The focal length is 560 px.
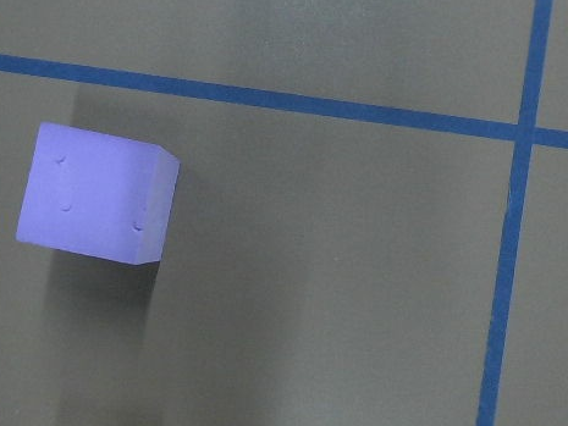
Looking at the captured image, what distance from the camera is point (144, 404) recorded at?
32.7 centimetres

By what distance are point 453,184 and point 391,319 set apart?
0.285 ft

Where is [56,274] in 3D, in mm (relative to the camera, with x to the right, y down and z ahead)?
(-135, 36, 329)

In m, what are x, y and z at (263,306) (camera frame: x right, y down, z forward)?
(-0.012, 0.055, 0.331)

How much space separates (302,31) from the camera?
339 mm

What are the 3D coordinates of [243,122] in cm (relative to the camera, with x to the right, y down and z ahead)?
(-2.4, -5.4, 33.6)

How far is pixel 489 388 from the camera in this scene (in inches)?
13.09

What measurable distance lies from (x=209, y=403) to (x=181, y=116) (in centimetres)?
17.1

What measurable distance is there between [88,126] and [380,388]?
23.2 centimetres

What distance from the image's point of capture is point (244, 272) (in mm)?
332

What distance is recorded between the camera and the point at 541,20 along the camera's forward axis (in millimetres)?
342

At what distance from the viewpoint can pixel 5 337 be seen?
32.6 cm

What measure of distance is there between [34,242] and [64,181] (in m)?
0.03

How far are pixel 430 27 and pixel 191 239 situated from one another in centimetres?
19.0

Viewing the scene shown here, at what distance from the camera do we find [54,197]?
0.27 metres

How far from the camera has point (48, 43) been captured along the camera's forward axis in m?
0.34

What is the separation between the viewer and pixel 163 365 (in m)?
0.33

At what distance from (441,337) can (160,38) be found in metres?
0.24
